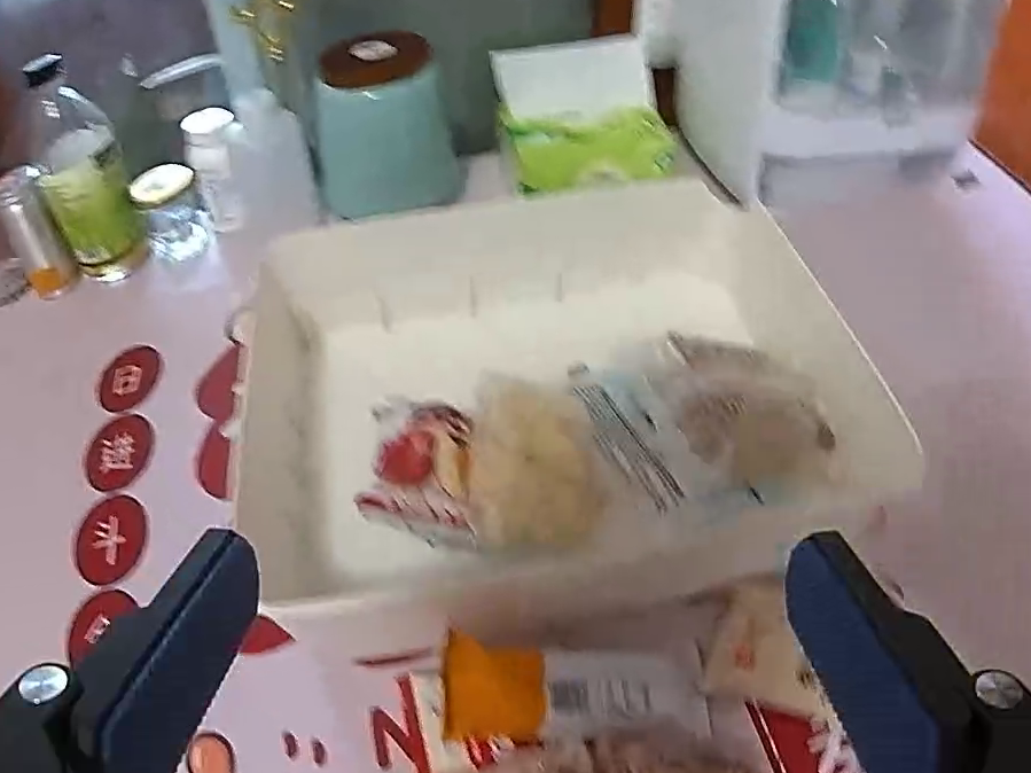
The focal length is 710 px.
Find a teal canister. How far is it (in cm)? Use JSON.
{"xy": [381, 126], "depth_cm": 49.6}
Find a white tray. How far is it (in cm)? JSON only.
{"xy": [400, 307], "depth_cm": 46.6}
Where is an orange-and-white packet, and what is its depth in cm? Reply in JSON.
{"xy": [496, 690], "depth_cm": 26.9}
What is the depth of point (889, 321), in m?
0.468
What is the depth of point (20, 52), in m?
0.461
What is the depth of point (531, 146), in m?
0.521
